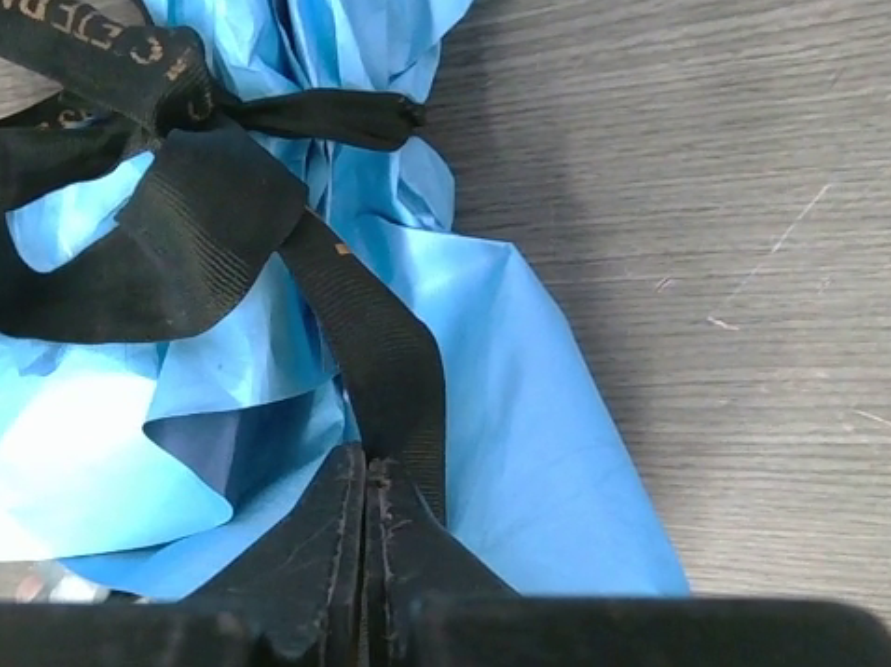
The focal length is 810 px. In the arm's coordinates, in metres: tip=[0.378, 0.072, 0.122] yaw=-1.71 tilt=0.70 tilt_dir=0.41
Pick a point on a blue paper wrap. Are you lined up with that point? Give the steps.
Blue paper wrap: pixel (122, 455)
Spot straight below the gripper: (513, 334)
Error right in the picture ≈ -0.051 m
Error up in the picture ≈ -0.003 m
Picture right, in the arm's axes = (cos(yaw), sin(yaw)) = (cos(-1.71), sin(-1.71)) = (-0.139, -0.990)
Picture up, in the arm's axes = (-sin(yaw), cos(yaw)) = (0.990, -0.139)
Move = error right · picture right + error up · picture up = -0.051 · (-0.139, -0.990) + (-0.003) · (0.990, -0.139) = (0.004, 0.051) m
New position = tip + move = (0.378, 0.072) + (0.004, 0.051) = (0.382, 0.123) m
Distance to move = √(0.004² + 0.051²) = 0.051 m
Lined up (within 0.02 m)? 0.051 ≥ 0.02, so no
